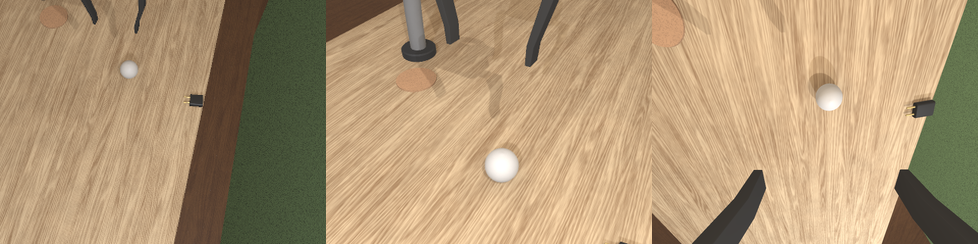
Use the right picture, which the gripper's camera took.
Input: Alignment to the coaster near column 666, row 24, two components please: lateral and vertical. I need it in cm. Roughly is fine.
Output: Move 28 centimeters to the left and 15 centimeters up.
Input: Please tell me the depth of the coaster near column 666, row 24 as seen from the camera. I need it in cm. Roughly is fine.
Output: Around 25 centimeters.
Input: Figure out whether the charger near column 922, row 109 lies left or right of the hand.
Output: Right, judging by the image.
